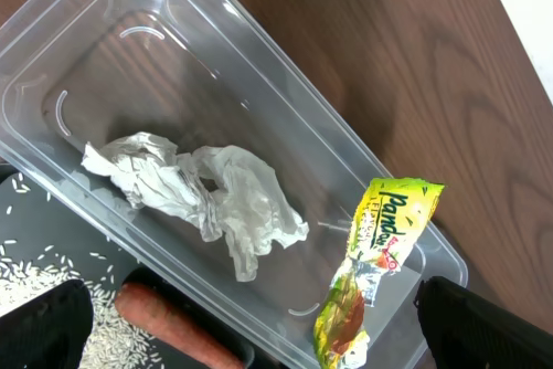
> Sideways, where's the wrapper at column 400, row 199 compared to the fingertips (cm)?
right by 9.5
> How far must I push the gripper forward so the fingertips line up with the wrapper at column 400, row 199 (cm)?
12.7
